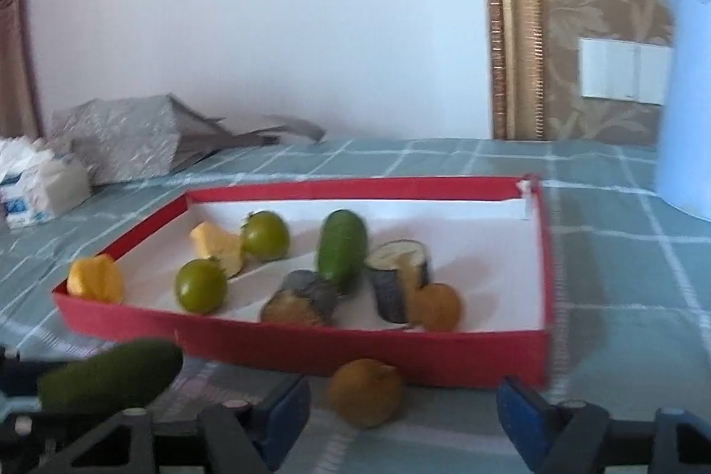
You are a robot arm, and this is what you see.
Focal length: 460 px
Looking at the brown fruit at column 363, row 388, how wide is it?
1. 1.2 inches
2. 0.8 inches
1. 1.2 inches
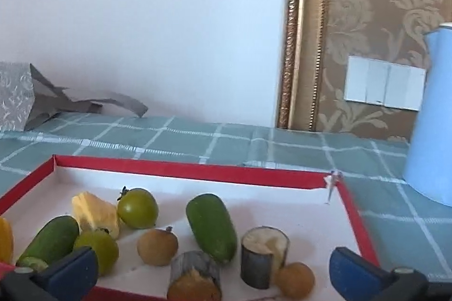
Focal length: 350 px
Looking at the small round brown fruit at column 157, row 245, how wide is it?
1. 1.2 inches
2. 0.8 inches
1. 1.2 inches
